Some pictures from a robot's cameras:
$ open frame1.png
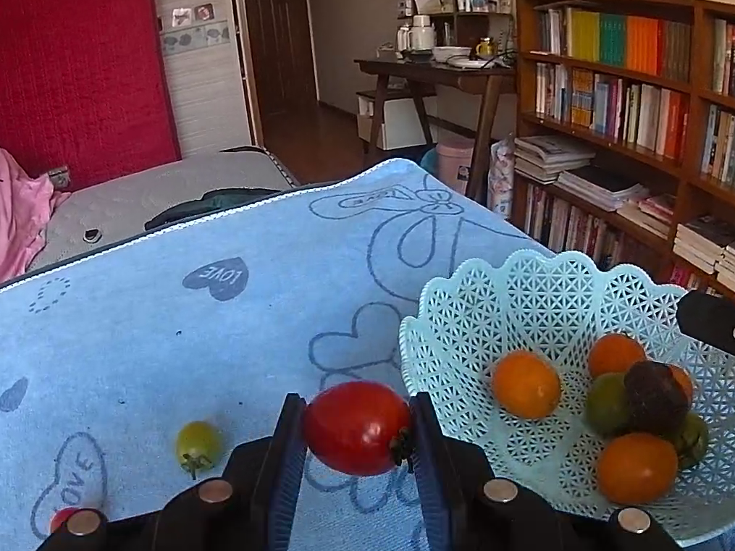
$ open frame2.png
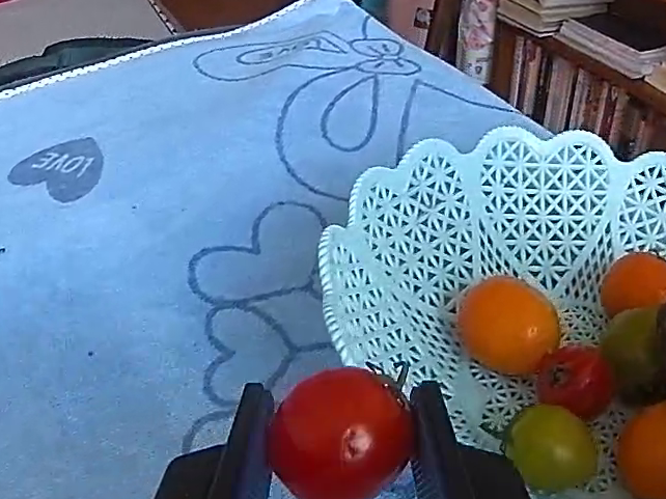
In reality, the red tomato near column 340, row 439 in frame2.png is 3 cm wide.
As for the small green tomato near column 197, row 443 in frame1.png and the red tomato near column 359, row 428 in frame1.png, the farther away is the small green tomato.
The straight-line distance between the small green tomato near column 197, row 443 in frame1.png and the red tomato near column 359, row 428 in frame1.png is 15 cm.
